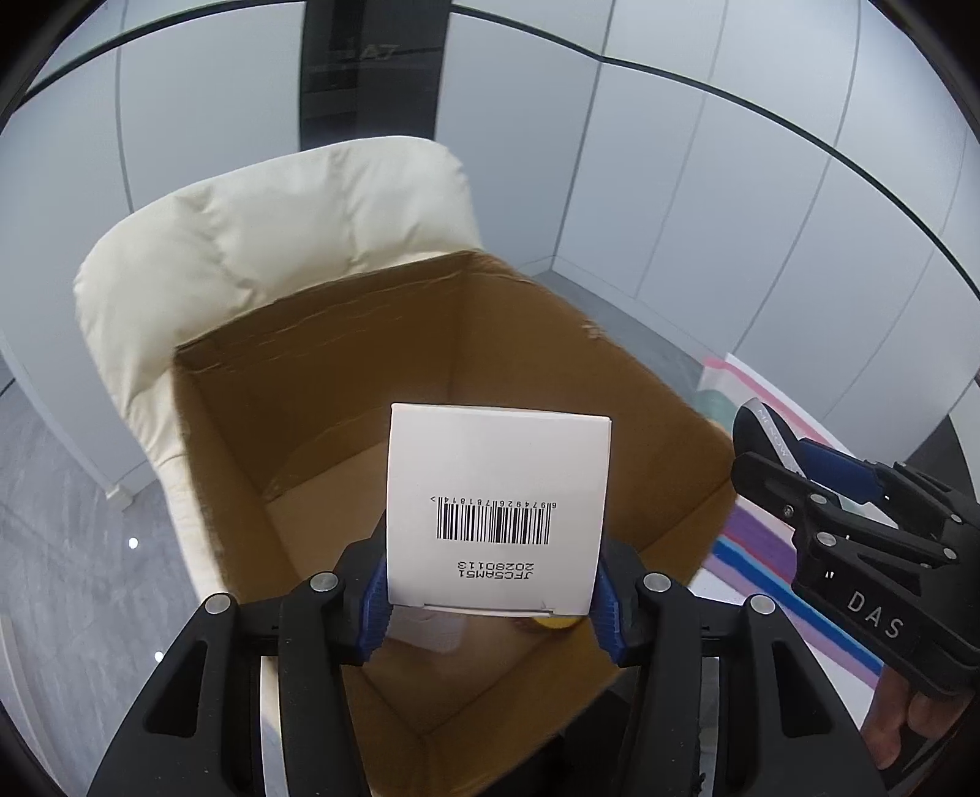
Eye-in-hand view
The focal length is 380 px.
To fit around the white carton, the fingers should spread 5 centimeters.
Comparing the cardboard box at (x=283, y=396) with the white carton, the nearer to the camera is the white carton.
